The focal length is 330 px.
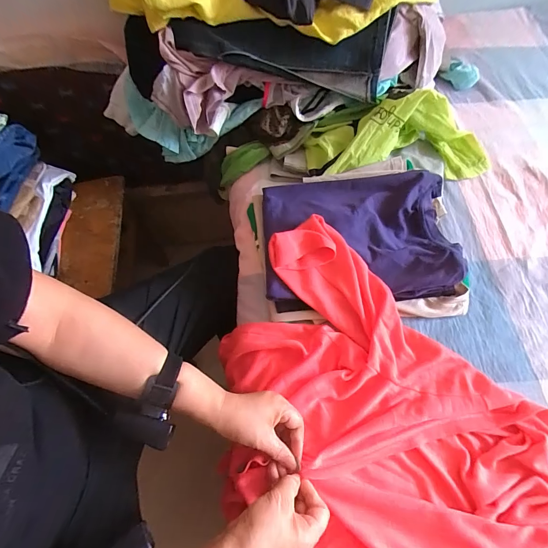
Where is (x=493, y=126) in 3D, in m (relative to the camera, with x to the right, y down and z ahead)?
(0.481, -0.322, 0.721)

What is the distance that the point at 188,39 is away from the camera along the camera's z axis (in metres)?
0.581

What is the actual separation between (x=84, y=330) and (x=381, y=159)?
0.569 metres

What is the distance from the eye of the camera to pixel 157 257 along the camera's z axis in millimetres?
1210

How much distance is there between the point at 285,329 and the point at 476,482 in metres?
0.311

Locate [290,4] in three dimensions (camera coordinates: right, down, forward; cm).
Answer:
(2.8, -46.7, 57.0)

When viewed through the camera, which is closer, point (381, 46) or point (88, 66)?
point (381, 46)

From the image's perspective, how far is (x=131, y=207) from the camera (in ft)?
3.329

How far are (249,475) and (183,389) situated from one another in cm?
14.4

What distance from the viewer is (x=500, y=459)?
42.0cm

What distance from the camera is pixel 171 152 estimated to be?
0.746 metres

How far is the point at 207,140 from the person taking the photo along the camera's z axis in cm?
71.8

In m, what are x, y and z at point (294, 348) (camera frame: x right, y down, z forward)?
(0.030, 0.111, 0.492)

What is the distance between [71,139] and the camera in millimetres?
816

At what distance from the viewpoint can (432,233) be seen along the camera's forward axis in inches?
22.00

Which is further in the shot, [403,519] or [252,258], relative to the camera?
[252,258]

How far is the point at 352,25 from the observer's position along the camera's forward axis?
574 millimetres

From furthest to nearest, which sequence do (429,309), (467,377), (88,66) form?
(88,66) → (429,309) → (467,377)

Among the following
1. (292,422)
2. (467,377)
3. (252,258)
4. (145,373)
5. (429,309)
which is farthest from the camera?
(252,258)

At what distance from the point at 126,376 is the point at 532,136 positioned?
0.888 meters

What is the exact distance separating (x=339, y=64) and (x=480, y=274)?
1.490 ft

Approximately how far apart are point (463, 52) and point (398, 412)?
2.940 feet

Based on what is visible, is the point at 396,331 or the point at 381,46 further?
the point at 381,46
